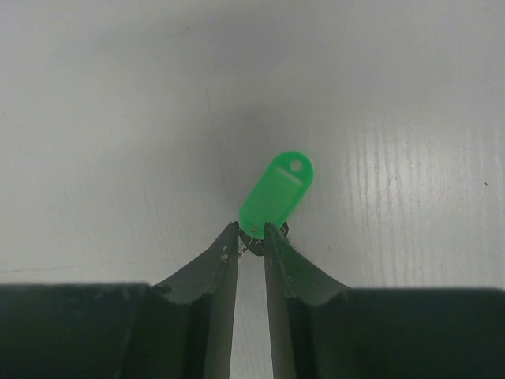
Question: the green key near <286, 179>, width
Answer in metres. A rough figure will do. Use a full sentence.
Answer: Edge to edge, the green key near <286, 179> spans 0.02 meters.

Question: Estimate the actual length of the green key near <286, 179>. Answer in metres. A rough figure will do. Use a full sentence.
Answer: The estimated length of the green key near <286, 179> is 0.05 meters.

